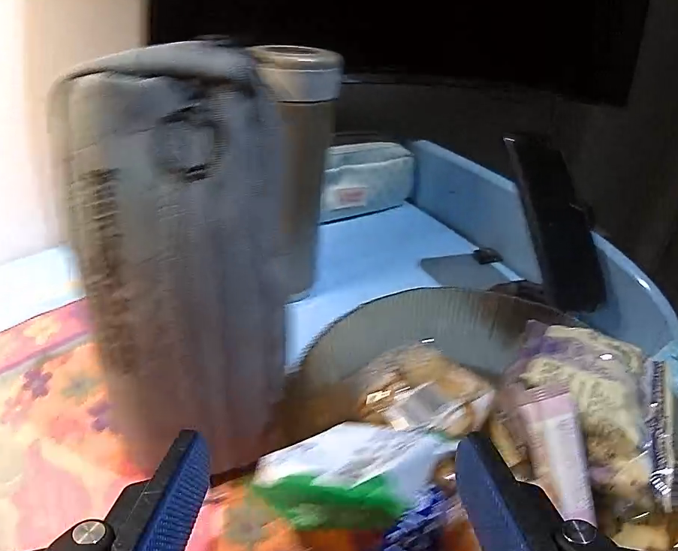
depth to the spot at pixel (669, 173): 1.41 m
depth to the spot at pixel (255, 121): 0.16 m
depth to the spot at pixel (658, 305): 0.35 m
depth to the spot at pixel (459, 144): 0.71 m
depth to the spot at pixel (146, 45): 0.29 m
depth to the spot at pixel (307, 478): 0.15 m
